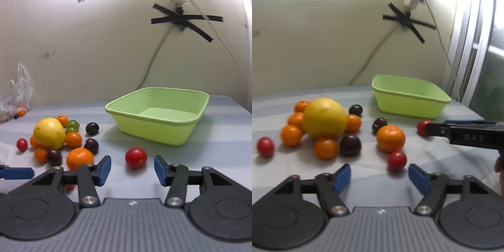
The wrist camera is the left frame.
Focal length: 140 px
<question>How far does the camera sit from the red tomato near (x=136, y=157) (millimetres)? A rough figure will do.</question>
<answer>182 millimetres</answer>
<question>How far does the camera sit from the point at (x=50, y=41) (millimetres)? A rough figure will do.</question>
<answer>436 millimetres</answer>
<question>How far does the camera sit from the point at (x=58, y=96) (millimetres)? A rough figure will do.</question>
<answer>550 millimetres</answer>
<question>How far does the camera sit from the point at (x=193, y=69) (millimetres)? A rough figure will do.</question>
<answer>395 millimetres</answer>
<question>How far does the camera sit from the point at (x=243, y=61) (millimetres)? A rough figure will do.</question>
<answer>325 millimetres</answer>
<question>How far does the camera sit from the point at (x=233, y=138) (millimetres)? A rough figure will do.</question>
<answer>204 millimetres</answer>
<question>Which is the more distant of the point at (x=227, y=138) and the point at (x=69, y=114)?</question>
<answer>The point at (x=69, y=114)</answer>
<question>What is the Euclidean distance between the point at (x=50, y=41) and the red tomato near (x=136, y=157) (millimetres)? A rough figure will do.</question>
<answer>549 millimetres</answer>
